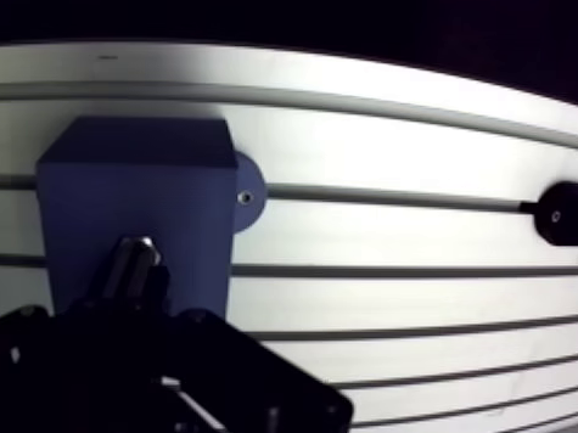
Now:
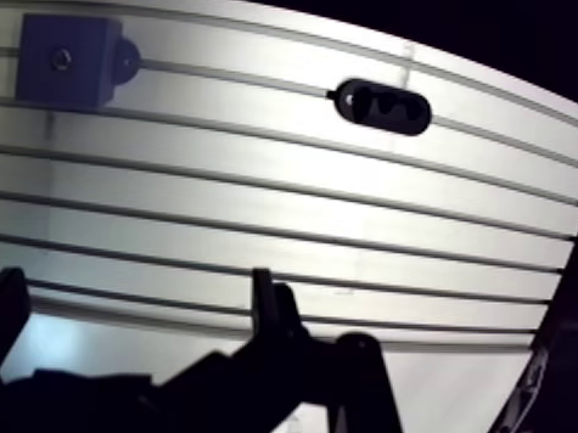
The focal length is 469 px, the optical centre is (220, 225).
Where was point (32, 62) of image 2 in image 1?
[75, 260]
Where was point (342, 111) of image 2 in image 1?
[542, 230]
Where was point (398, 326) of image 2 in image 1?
[540, 424]
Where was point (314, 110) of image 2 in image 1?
[508, 230]
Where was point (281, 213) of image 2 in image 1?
[447, 357]
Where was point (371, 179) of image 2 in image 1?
[552, 299]
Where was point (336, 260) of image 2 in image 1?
[495, 388]
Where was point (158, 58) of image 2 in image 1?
[291, 181]
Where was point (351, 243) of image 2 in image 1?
[513, 366]
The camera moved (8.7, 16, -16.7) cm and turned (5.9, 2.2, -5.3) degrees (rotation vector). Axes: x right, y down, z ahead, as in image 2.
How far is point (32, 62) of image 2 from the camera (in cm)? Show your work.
Match in image 1: (75, 260)
Lens distortion: too large to triangulate
Depth by eye ≈ 34.4 cm
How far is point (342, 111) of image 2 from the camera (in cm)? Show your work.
Match in image 1: (542, 230)
Lens distortion: too large to triangulate
Depth by eye ≈ 42.8 cm
